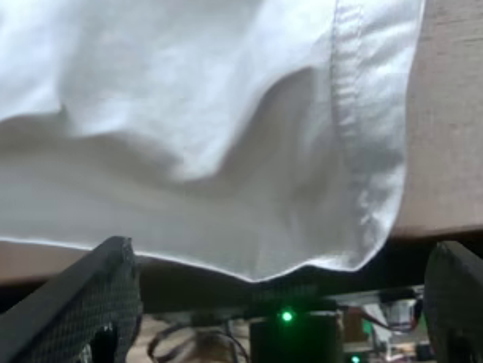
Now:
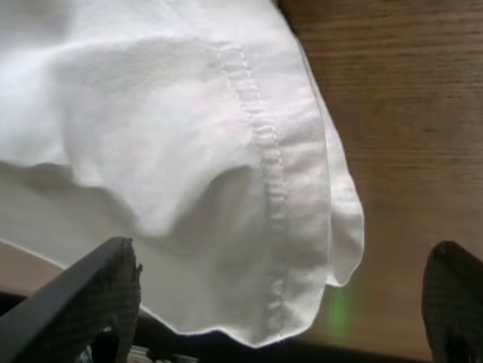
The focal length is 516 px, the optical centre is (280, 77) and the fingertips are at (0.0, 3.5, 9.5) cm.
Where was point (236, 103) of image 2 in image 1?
out of view
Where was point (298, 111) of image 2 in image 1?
out of view
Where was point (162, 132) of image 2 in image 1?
[244, 36]
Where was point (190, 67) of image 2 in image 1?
out of view
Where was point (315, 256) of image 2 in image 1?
[391, 155]
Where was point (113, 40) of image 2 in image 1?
out of view
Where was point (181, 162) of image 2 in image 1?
[248, 74]
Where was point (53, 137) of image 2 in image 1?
[43, 72]
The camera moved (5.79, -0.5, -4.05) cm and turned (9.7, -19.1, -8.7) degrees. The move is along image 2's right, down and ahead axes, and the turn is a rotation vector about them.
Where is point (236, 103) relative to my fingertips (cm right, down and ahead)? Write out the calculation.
In image 1: out of view, so can't triangulate
Estimated depth ≈ 13.4 cm
Right of the camera = (x − centre x) × depth / focal length = (236 − 280) × 13.4 / 516 = -1.1 cm
Down from the camera = (y − centre y) × depth / focal length = (103 − 77) × 13.4 / 516 = 0.7 cm
Offset = (right, down, depth) − fingertips = (-1.1, 0.7, 13.4) − (0.0, 3.5, 9.5) = (-1.1, -2.8, 3.9) cm
Between the fingers? no
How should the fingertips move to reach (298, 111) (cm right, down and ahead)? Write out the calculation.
In image 1: out of view, so can't triangulate
Estimated depth ≈ 13.4 cm
Right of the camera = (x − centre x) × depth / focal length = (298 − 280) × 13.4 / 516 = 0.5 cm
Down from the camera = (y − centre y) × depth / focal length = (111 − 77) × 13.4 / 516 = 0.9 cm
Offset = (right, down, depth) − fingertips = (0.5, 0.9, 13.4) − (0.0, 3.5, 9.5) = (0.5, -2.6, 3.9) cm
Between the fingers? no
